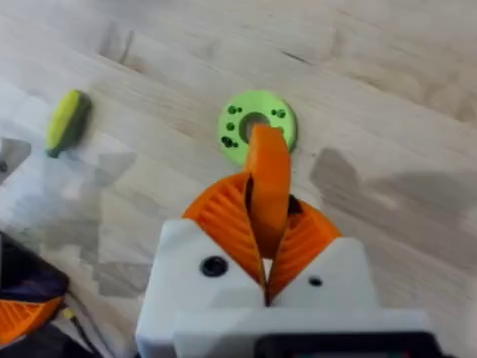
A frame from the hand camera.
Q1. Work out how long the yellow-green vegetable @ x=67, y=121 is. Give it in millimeters.
A1. 91 millimeters

Q2. Estimate the distance from the camera to the yellow-green vegetable @ x=67, y=121. Give it in millimeters.
A2. 463 millimeters

